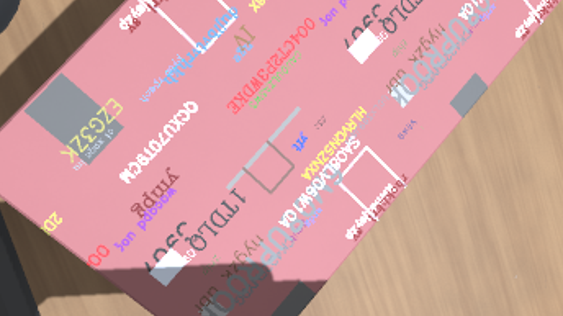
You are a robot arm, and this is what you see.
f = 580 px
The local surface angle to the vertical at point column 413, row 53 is 90 deg.
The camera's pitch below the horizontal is 76 deg.
